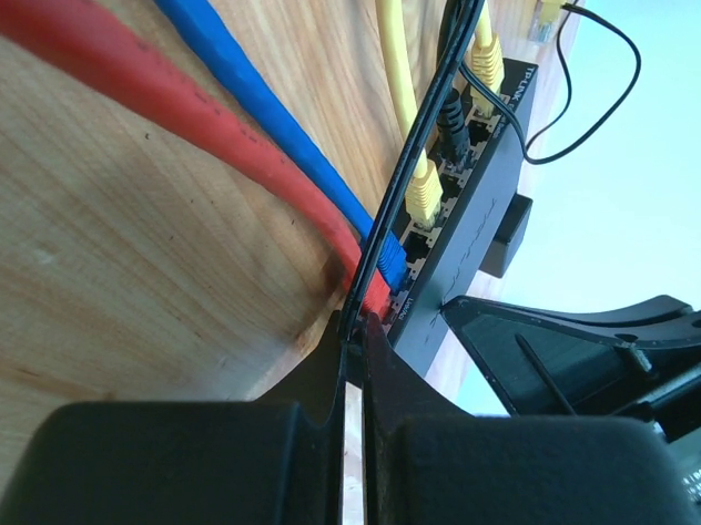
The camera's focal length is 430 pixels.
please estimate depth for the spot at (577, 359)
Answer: 7.7 inches from the camera.
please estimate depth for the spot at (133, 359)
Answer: 3.3 inches from the camera.
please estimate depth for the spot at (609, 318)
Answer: 8.3 inches from the camera.
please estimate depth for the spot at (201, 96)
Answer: 2.8 inches from the camera.
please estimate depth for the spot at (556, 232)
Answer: 26.5 inches from the camera.
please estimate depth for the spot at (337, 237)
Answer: 4.8 inches from the camera.
